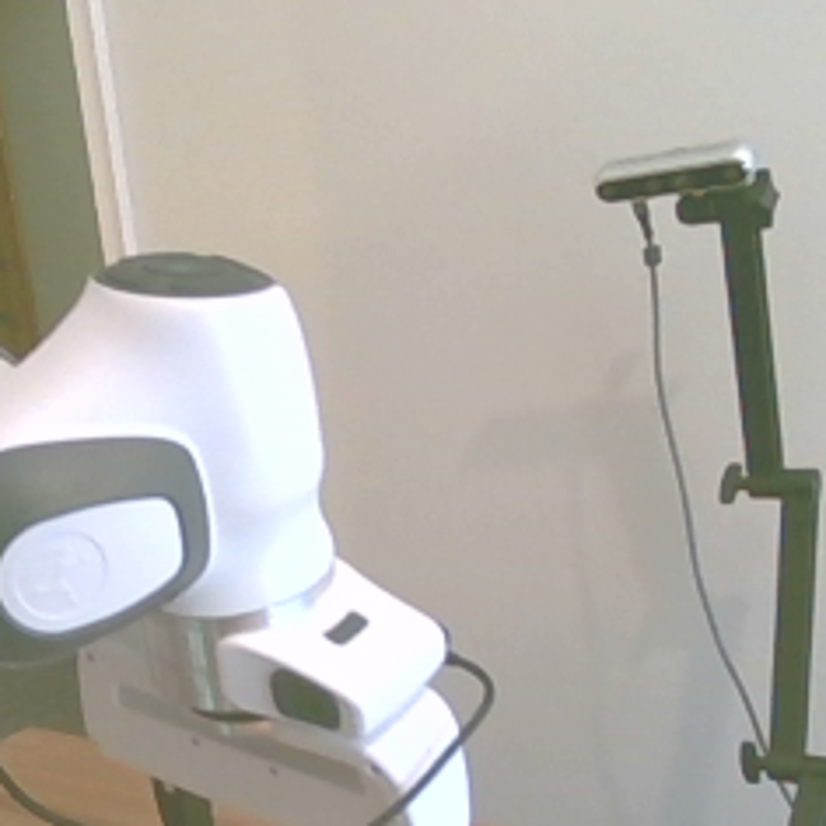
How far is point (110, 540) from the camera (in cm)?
49.1
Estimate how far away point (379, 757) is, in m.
0.552
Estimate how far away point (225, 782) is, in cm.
63.6
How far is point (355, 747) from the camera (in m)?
0.556
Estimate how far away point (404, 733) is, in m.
0.556
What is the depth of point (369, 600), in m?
0.580
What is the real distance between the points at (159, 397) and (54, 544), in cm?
6.6
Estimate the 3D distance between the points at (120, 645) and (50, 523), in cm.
16.9
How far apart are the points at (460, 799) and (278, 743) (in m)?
0.081
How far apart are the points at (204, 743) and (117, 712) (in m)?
0.054
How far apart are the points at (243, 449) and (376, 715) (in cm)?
11.5
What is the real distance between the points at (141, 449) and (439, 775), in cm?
18.5
